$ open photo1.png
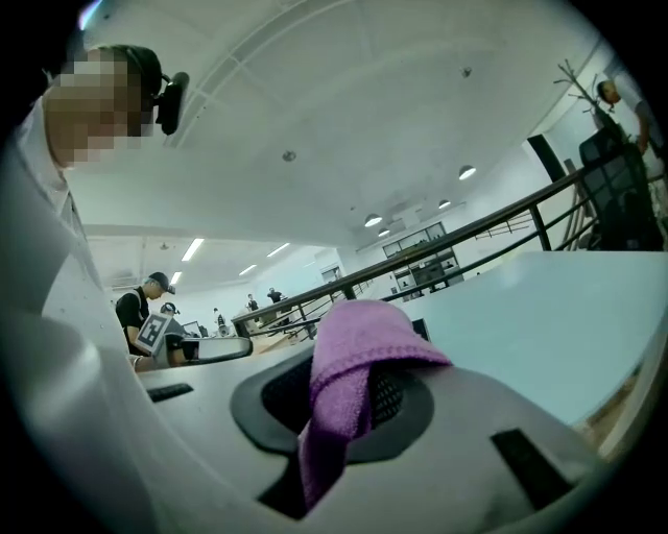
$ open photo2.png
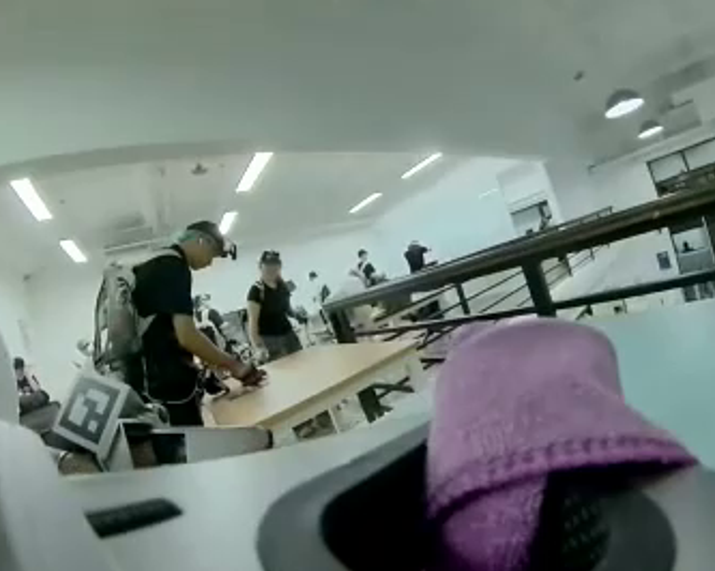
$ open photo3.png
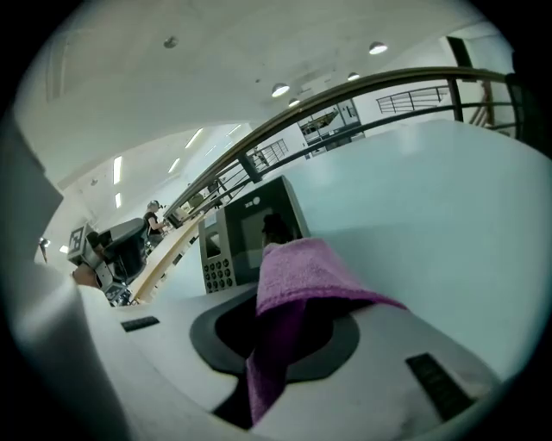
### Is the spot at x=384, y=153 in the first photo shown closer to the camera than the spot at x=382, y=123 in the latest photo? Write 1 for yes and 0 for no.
0

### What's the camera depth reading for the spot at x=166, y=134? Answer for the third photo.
About 170.9 centimeters.

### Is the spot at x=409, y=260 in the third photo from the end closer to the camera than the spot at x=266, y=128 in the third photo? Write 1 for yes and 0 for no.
0

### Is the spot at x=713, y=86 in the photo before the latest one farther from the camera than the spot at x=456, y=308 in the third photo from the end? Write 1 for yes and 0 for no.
1

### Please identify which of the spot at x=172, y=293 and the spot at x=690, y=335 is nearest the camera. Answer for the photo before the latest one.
The spot at x=690, y=335.

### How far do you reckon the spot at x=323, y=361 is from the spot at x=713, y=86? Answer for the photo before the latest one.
About 684.4 centimeters.

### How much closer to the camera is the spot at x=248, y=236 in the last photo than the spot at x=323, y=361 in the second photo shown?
152.9 centimeters.

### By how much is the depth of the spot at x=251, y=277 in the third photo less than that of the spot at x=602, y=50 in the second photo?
249.3 centimeters.

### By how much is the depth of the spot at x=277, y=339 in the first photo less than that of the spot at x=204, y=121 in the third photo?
130.7 centimeters.

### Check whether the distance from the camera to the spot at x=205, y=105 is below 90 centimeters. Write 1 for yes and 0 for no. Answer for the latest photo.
0

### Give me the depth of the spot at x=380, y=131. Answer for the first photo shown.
About 255.4 centimeters.

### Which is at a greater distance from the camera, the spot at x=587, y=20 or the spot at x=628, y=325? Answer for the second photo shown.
The spot at x=587, y=20.

